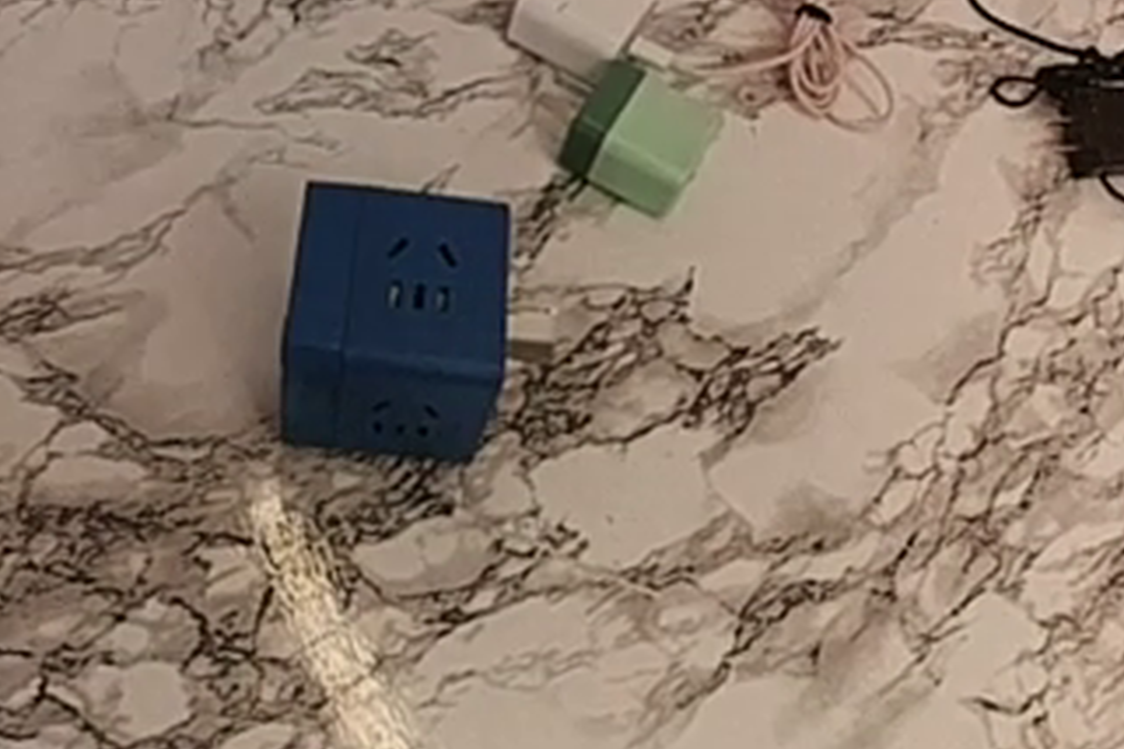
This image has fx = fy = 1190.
Q: With the camera turned upside down around its lens axis, which side of the blue cube socket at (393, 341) would the green plug adapter at (642, 138) be on, left or right?
A: left
Q: Were the white adapter at (579, 15) and the blue cube socket swapped, would the camera then see the white adapter at (579, 15) to the left or right of the blue cube socket?
A: left
Q: If you scatter-plot the objects' pixel coordinates on matplotlib's default y-up axes without inverting them, which of the blue cube socket or the green plug adapter at (642, 138) is plotted lower?
A: the green plug adapter
Q: Going from the top of the image toward the bottom, which do you get to later: the green plug adapter at (642, 138) or the blue cube socket?
A: the blue cube socket
